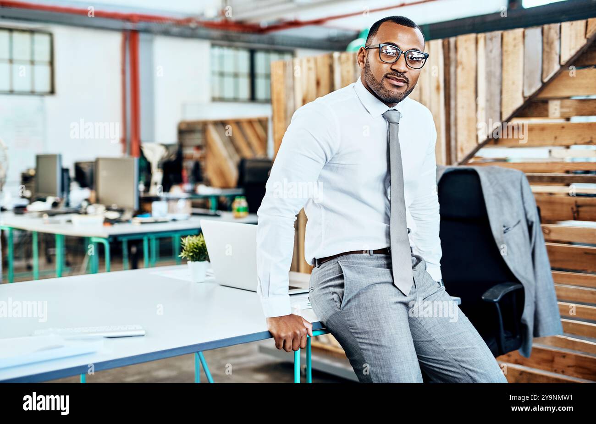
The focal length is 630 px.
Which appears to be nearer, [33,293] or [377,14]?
[33,293]

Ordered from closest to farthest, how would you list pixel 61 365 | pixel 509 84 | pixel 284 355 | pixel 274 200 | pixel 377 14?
1. pixel 61 365
2. pixel 274 200
3. pixel 509 84
4. pixel 284 355
5. pixel 377 14

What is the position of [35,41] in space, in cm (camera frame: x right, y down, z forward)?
(-441, -286, 1058)

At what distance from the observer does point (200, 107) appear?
12391 millimetres

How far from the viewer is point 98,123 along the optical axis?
11.3 meters

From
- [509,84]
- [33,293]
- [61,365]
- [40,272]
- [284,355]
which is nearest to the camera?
[61,365]

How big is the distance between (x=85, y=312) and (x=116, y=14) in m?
9.63

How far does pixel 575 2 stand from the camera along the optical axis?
791 cm

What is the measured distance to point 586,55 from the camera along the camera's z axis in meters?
3.27

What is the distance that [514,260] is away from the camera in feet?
9.12

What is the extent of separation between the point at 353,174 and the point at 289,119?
99.4 inches

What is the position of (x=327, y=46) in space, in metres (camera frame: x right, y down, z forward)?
(0.63, -3.57, 13.62)

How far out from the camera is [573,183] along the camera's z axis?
334 cm

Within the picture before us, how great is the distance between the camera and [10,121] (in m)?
10.4

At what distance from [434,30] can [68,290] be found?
9.56 meters

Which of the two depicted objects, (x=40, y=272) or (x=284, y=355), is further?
(x=40, y=272)

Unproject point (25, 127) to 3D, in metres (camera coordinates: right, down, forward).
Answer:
(-4.54, -1.41, 10.52)

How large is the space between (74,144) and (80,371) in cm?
1022

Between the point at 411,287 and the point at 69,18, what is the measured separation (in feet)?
33.1

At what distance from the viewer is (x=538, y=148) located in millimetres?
3549

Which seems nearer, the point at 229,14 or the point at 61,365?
the point at 61,365

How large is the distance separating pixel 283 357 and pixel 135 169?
73.1 inches

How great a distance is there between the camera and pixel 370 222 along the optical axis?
1.98 meters
